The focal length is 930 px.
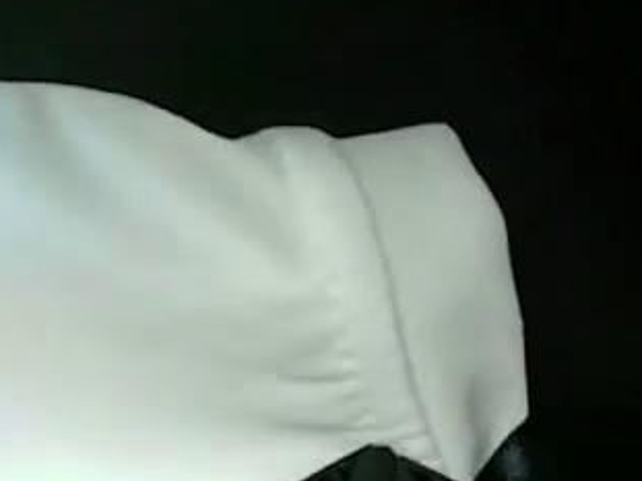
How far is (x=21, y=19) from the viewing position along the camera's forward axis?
138 millimetres

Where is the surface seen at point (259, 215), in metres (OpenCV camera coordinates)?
(-0.008, -0.003, 0.132)

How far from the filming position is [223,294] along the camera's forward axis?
0.437ft

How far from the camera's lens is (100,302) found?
0.135 meters

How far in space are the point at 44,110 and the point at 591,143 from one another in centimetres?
7.6

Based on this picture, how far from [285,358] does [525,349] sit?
0.116ft

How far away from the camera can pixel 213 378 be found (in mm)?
134

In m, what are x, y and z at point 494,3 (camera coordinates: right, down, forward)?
(0.024, -0.033, 0.131)

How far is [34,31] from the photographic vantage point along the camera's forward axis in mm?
138

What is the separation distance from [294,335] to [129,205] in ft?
0.093

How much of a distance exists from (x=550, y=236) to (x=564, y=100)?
1.9 centimetres

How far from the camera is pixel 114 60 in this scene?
0.450 feet

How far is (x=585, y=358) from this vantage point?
137 millimetres

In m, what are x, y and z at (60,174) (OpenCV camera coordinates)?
(-0.035, -0.009, 0.134)

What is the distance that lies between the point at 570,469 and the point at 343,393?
3.9 centimetres

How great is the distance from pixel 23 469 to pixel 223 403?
3.0 centimetres

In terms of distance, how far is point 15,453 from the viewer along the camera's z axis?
13.6cm

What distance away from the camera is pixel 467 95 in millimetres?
133
